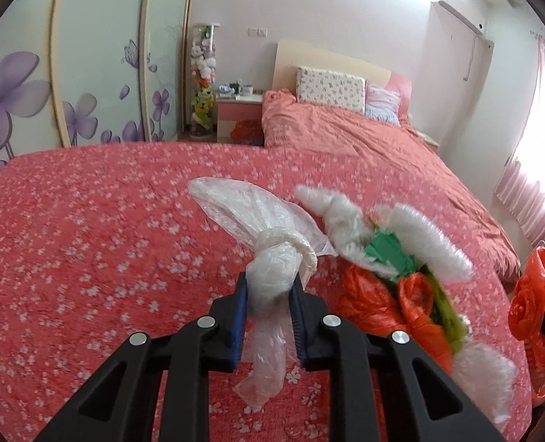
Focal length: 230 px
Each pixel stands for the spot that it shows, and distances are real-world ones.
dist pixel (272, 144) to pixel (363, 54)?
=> Approx. 169.9 centimeters
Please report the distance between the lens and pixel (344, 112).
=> Approx. 177.5 centimeters
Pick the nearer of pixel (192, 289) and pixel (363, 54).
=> Pixel (192, 289)
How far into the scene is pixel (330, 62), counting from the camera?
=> Approx. 174.9 centimeters
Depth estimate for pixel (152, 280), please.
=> Approx. 17.9 centimeters
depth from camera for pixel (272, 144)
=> Approx. 116.8 centimeters
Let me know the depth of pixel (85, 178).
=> Approx. 27.1 centimeters
